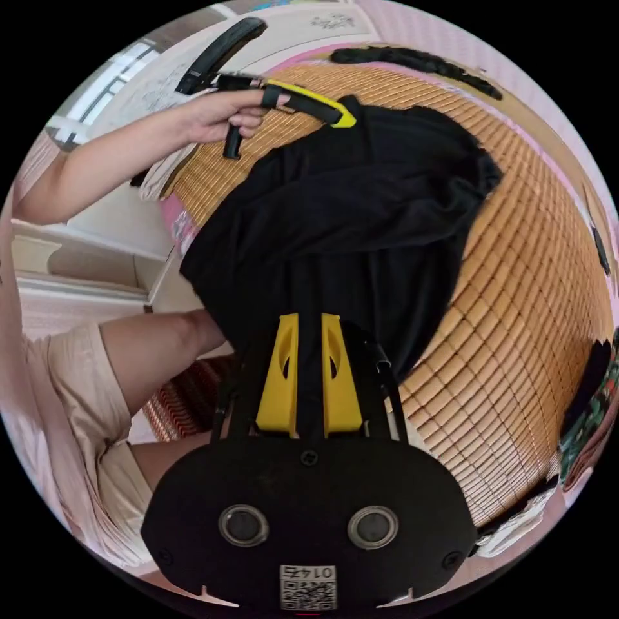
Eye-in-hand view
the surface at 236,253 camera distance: 0.268 m
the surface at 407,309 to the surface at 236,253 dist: 0.261 m
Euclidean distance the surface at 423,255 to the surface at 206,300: 0.352 m
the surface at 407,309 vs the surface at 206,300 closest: The surface at 407,309
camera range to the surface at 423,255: 0.191 m
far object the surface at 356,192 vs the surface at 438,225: The surface at 356,192
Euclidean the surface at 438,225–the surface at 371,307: 0.144 m
